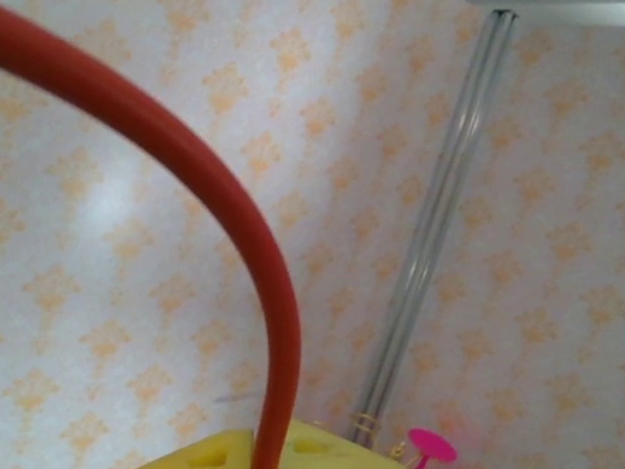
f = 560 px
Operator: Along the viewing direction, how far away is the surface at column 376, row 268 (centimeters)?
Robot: Around 88 cm.
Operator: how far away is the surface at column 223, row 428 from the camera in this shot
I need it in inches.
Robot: 31 in.
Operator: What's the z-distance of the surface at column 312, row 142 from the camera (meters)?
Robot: Roughly 0.72 m.
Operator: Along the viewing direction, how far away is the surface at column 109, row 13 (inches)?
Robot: 20 in or so.
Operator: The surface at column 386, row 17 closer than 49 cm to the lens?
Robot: no
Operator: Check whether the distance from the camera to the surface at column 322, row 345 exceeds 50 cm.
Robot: yes
